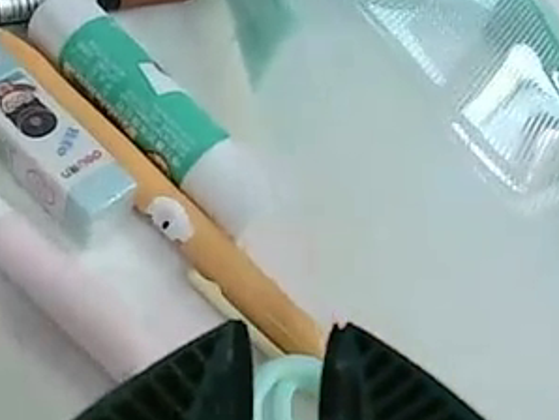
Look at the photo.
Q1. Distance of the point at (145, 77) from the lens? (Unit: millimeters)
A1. It's 221 millimeters away.

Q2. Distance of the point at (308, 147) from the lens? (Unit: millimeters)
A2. It's 247 millimeters away.

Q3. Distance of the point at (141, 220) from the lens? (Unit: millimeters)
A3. It's 218 millimeters away.

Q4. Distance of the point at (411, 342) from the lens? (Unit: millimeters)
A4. It's 219 millimeters away.

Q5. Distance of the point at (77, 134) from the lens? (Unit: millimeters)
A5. It's 209 millimeters away.

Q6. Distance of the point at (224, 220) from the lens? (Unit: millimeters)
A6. It's 212 millimeters away.

